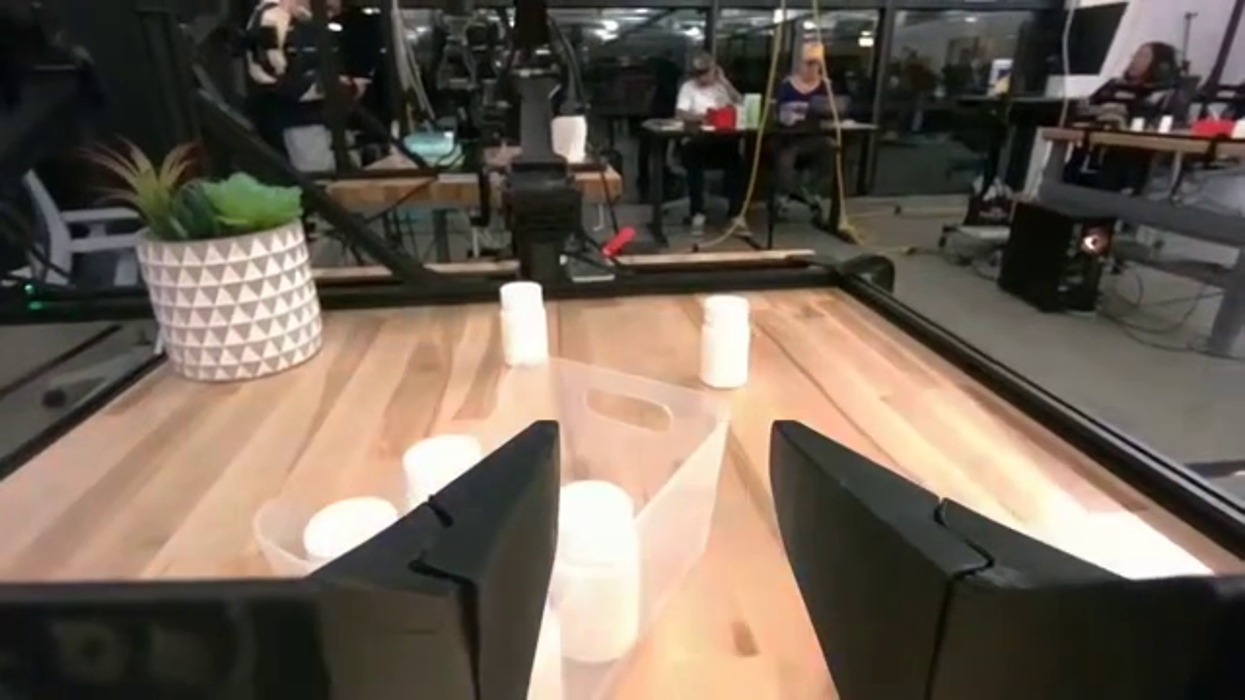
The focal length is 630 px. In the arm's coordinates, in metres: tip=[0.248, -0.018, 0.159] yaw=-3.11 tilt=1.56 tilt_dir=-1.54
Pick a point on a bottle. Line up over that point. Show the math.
Bottle: at (728, 329)
Spot straight below the gripper: below the image
Gap right in the image ≈ 0.069 m
Gap up in the image ≈ 0.389 m
Image right, in the arm's axes = (cos(yaw), sin(yaw)) = (cos(-3.11), sin(-3.11)) = (-1.000, -0.032)
Image up, in the arm's axes = (-sin(yaw), cos(yaw)) = (0.032, -1.000)
Move = gap right × image right + gap up × image up = 0.069 × (-1.000, -0.032) + 0.389 × (0.032, -1.000) = (-0.057, -0.391) m
Goal = tip + move = (0.248, -0.018) + (-0.057, -0.391) = (0.191, -0.409) m
Length of the move = √((-0.057)² + (-0.391)²) = 0.395 m
Lined up to begin with (within 0.02 m)? 0.395 ≥ 0.02, so no
